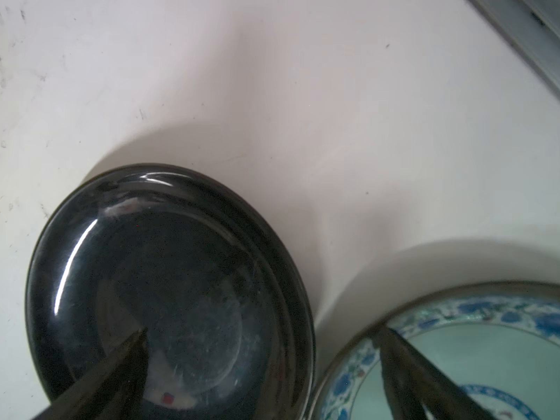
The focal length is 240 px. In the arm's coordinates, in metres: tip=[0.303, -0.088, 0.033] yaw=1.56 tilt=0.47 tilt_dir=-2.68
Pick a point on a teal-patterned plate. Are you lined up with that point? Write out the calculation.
Teal-patterned plate: pixel (512, 349)
Going straight down, the gripper lands at: (271, 324)
Error right in the image ≈ 0.096 m
Error up in the image ≈ -0.001 m
Image right, in the arm's axes = (cos(yaw), sin(yaw)) = (cos(1.56), sin(1.56)) = (0.011, 1.000)
Image up, in the arm's axes = (-sin(yaw), cos(yaw)) = (-1.000, 0.011)
Move = error right × image right + error up × image up = 0.096 × (0.011, 1.000) + (-0.001) × (-1.000, 0.011) = (0.002, 0.096) m
Goal = tip + move = (0.303, -0.088) + (0.002, 0.096) = (0.305, 0.008) m
Length of the move = √(0.002² + 0.096²) = 0.096 m
Lined up (within 0.02 m)? 0.096 ≥ 0.02, so no
